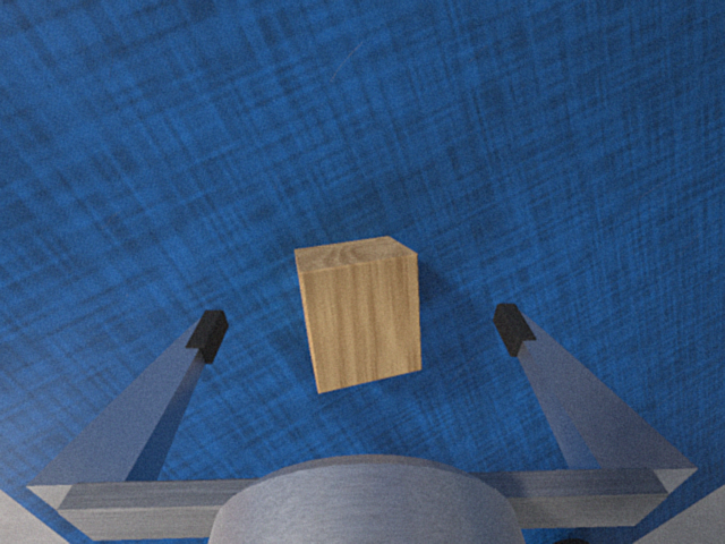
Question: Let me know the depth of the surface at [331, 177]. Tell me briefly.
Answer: The camera is 14.1 cm from the surface at [331, 177].

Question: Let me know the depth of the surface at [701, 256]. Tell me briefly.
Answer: The camera is 21.0 cm from the surface at [701, 256].

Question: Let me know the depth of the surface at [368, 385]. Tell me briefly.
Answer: The camera is 17.7 cm from the surface at [368, 385].

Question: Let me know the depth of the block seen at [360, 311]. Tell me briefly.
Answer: The camera is 12.3 cm from the block seen at [360, 311].

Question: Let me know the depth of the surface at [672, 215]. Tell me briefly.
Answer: The camera is 19.4 cm from the surface at [672, 215].

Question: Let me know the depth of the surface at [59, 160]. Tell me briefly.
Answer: The camera is 11.7 cm from the surface at [59, 160].

